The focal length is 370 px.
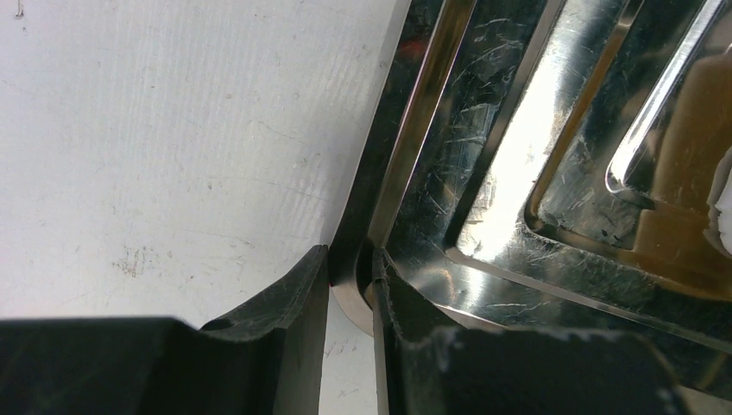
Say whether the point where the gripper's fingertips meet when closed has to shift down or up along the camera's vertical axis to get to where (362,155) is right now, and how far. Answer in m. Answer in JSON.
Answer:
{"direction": "up", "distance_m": 0.038}

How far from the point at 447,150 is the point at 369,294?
0.068m

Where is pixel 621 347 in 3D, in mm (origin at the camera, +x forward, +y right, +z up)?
(32, 23, -12)

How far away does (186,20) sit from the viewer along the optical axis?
0.420 feet

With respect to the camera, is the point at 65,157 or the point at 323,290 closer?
the point at 323,290

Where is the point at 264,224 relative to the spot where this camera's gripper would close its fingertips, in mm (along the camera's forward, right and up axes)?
(3, -35, 12)

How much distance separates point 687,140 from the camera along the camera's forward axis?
121mm

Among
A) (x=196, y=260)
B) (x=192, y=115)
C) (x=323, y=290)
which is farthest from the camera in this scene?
(x=196, y=260)

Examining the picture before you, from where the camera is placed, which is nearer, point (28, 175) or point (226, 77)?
point (226, 77)

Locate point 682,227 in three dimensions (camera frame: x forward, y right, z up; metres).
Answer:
(0.130, 0.112, -0.005)

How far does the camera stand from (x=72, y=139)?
148 millimetres

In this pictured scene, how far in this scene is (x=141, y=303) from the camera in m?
0.174

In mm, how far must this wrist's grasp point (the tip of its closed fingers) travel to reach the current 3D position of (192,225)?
68

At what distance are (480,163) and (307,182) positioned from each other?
64 millimetres

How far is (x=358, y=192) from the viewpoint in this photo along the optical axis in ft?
0.469

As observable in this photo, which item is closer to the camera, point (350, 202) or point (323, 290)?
point (323, 290)

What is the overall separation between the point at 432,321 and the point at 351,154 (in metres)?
0.077

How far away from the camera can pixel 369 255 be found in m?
0.152

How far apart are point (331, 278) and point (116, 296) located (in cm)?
10.4

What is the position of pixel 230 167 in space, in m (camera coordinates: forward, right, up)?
(0.146, -0.052, 0.018)

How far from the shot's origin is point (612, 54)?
0.116 m

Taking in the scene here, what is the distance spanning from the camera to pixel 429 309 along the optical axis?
0.085 m

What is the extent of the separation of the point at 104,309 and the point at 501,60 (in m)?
0.203

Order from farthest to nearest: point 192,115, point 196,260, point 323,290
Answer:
point 196,260, point 192,115, point 323,290

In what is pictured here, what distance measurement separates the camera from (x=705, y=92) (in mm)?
116

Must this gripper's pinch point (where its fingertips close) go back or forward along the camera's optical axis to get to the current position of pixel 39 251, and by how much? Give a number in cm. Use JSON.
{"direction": "forward", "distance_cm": 2.0}

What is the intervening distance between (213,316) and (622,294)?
0.172 metres
